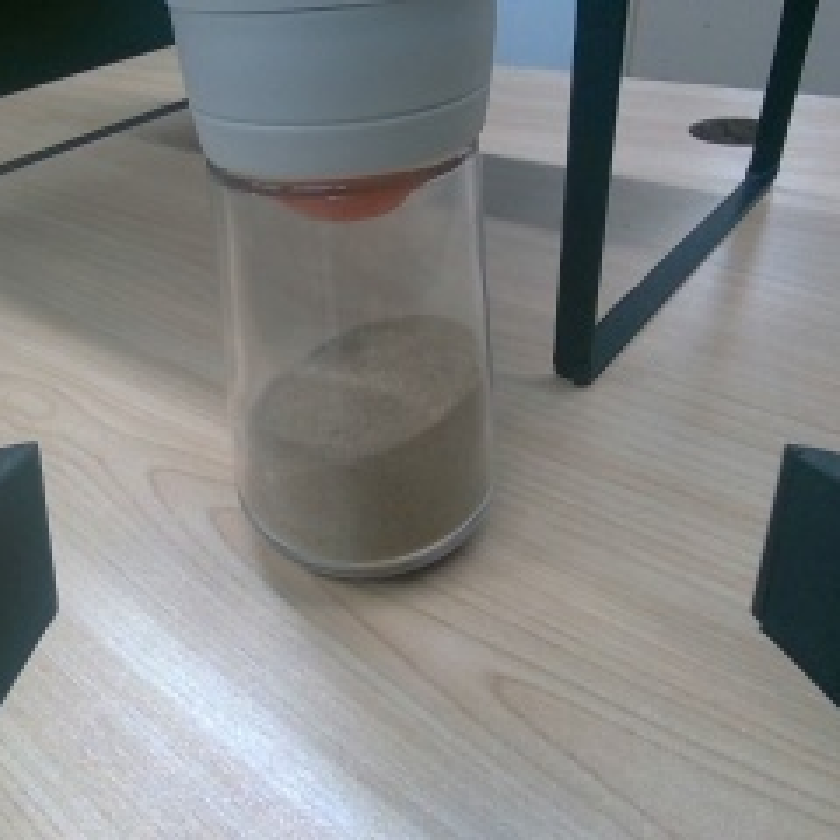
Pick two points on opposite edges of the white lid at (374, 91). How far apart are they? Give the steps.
True size ~ 4.9 cm
Edges: (190, 91), (488, 91)
Size in pixels = 488 - 190 = 298 px
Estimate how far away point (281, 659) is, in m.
0.161
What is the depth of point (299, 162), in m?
0.121
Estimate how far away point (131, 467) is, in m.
0.218
